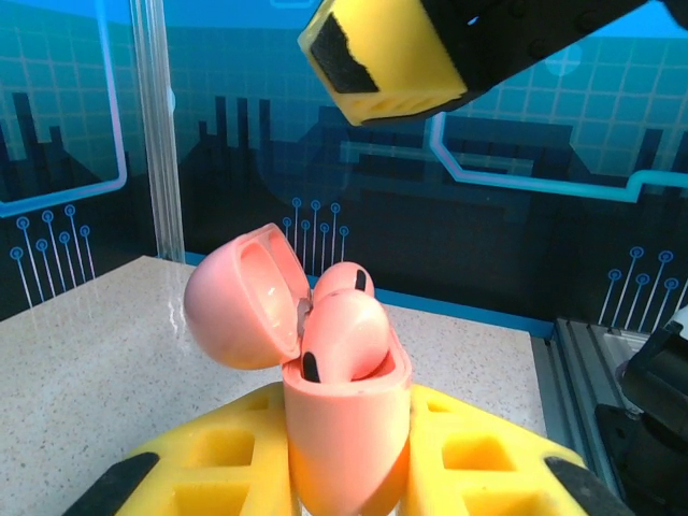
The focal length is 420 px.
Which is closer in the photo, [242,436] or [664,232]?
[242,436]

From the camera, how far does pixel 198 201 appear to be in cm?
81.5

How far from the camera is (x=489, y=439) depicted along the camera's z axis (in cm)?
6.7

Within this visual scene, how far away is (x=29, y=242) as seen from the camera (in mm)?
595

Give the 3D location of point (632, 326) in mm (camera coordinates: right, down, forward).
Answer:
(443, 106, 636)

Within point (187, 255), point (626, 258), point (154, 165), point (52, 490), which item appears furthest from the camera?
point (187, 255)

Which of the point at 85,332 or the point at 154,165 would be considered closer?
the point at 85,332

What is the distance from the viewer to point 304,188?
2.412 feet

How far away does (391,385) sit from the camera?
0.201 ft

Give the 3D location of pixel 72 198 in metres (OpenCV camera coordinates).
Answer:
(-0.424, -0.092, 0.648)

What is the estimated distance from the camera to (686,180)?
554 mm

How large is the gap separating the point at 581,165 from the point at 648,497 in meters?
0.42

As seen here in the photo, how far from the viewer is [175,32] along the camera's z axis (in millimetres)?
712

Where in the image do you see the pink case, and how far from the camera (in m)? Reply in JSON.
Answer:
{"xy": [344, 420], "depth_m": 0.060}

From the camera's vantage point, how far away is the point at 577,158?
0.59m

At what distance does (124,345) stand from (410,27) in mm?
542

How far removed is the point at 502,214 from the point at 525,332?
7.15 inches

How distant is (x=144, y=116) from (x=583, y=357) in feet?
2.67
